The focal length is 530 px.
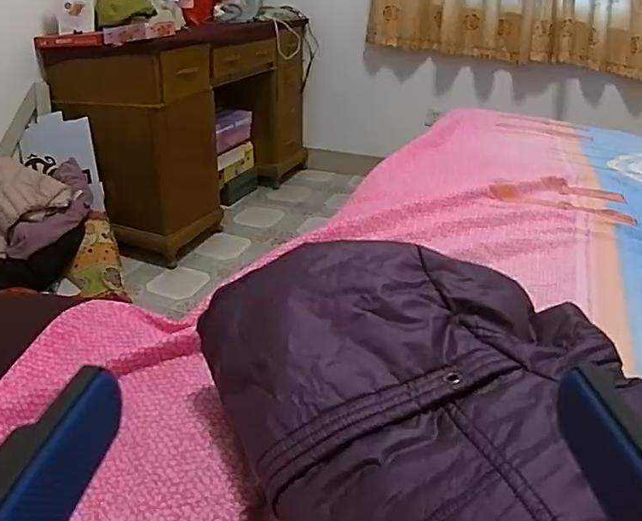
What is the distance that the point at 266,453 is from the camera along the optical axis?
0.263 metres

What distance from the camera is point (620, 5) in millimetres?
1622

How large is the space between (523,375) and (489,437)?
4.3 centimetres

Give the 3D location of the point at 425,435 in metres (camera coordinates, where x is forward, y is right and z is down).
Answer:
(0.232, 0.048, 0.082)

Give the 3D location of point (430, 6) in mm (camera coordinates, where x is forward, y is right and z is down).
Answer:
(1920, 443, -1029)

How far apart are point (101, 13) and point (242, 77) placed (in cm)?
58.9

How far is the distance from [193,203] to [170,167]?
179 mm

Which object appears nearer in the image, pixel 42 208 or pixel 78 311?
pixel 78 311

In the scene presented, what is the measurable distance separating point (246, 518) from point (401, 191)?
1.911 feet

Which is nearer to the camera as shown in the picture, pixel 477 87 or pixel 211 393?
pixel 211 393

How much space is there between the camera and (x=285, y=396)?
0.898 ft

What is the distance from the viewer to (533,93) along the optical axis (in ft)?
6.451

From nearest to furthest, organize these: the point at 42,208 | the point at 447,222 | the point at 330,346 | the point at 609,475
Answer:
the point at 609,475 → the point at 330,346 → the point at 447,222 → the point at 42,208

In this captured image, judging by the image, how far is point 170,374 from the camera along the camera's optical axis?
1.328 feet

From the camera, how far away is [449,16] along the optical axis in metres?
1.911

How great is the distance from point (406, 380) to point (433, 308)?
0.192 feet

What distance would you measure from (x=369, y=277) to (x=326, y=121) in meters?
2.144

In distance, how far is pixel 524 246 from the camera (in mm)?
628

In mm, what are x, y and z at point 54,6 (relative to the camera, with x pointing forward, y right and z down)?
(1445, -904, -834)

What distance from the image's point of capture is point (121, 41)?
4.385 ft

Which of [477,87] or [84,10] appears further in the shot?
[477,87]

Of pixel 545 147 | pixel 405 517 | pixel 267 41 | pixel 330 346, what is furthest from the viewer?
pixel 267 41

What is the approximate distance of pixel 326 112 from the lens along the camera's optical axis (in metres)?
2.348
